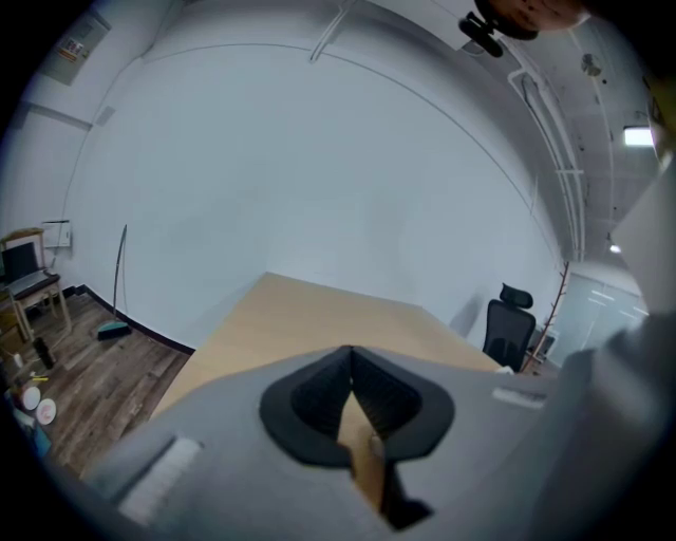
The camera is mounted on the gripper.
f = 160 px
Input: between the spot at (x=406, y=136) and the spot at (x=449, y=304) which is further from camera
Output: The spot at (x=449, y=304).
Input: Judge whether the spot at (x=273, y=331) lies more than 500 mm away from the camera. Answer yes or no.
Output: No
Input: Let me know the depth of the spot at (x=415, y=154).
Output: That's 773 mm.
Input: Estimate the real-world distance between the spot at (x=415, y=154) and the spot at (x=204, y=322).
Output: Best guess: 1582 mm.
